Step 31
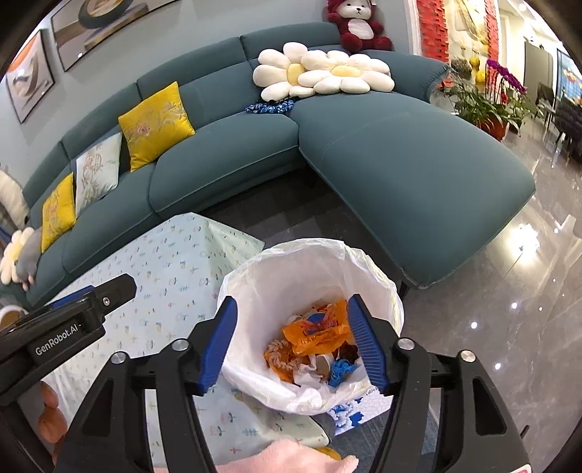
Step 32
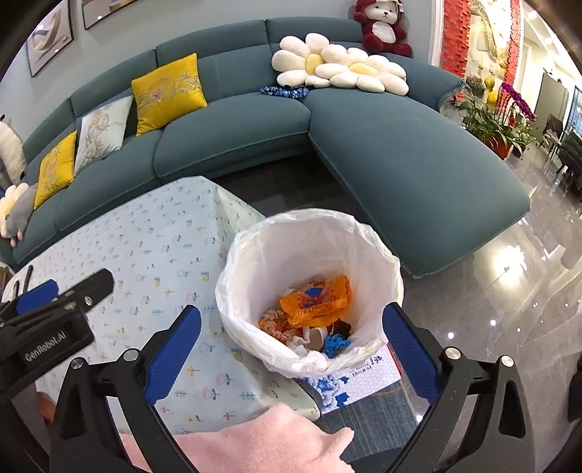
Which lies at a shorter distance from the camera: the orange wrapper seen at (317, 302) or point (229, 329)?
point (229, 329)

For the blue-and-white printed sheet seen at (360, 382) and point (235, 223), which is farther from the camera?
point (235, 223)

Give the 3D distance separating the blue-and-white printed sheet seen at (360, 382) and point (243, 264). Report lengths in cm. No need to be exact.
37

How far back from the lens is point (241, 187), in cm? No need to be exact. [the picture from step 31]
97

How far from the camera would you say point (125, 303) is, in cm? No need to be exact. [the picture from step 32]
31

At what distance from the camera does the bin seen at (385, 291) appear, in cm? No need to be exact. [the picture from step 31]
28

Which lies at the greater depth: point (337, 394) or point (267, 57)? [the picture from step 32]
point (267, 57)

